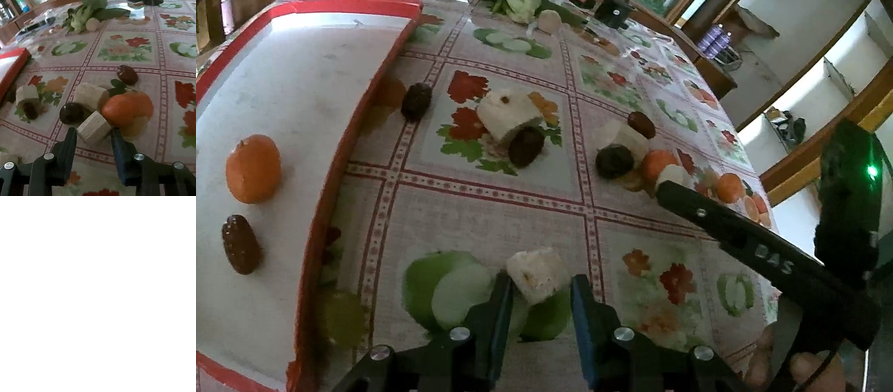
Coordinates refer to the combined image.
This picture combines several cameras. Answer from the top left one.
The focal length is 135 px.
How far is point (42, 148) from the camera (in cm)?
15.0
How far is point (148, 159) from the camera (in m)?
0.074
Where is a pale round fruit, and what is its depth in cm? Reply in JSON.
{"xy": [92, 24], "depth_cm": 26.9}
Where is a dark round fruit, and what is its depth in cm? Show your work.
Location: (71, 114)
Edges: (68, 102), (74, 123)
Span in pixels = √((74 − 68)² + (123 − 102)²) = 22 px
Actual span ≈ 2.3 cm
Depth = focal length × actual span / span in pixels = 135 × 2.3 / 22 = 14.1 cm
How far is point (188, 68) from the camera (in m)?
0.156
